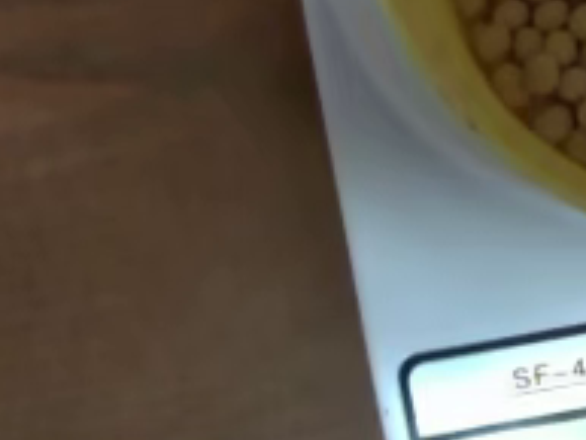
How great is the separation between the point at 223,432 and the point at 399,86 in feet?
0.30

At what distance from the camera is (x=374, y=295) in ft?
0.66

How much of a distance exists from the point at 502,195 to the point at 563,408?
45mm

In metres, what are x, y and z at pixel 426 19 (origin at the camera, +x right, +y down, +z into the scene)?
(0.021, -0.031, 0.157)

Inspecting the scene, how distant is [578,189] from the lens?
0.456 ft

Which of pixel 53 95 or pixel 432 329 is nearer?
pixel 432 329

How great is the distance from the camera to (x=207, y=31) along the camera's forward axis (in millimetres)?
237

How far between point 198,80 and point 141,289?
49mm

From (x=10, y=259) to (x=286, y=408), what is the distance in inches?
2.80

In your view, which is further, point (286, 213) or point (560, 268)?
point (286, 213)

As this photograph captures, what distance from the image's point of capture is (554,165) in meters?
0.15

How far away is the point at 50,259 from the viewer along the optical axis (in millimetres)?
240

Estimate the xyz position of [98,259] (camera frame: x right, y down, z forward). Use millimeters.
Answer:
(-42, 10, 238)

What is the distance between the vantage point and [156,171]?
237mm

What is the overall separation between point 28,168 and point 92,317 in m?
0.04

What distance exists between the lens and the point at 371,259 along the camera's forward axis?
0.20 metres

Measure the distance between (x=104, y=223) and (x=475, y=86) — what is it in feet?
0.36

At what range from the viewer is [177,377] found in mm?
231

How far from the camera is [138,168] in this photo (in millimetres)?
238

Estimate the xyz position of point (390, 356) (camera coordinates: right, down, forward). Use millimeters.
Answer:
(20, 28, 199)

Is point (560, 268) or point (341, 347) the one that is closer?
point (560, 268)
